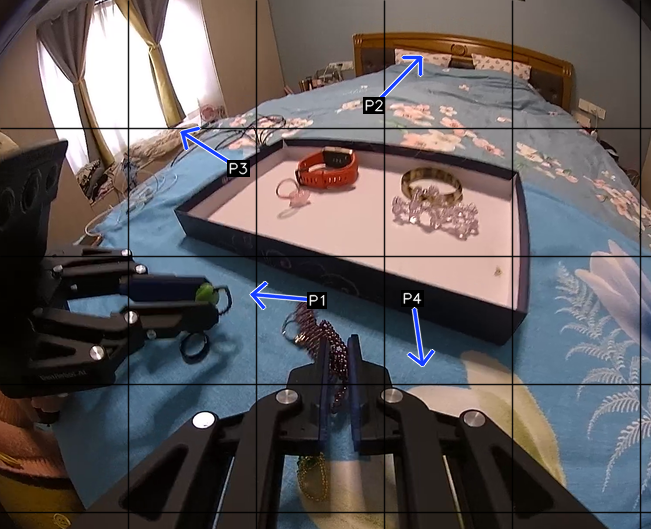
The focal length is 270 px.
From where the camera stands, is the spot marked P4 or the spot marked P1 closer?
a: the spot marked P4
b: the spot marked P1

a

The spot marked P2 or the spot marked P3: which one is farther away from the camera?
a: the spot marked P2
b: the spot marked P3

b

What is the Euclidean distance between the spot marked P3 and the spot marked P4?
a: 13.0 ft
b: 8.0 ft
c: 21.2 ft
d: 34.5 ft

b

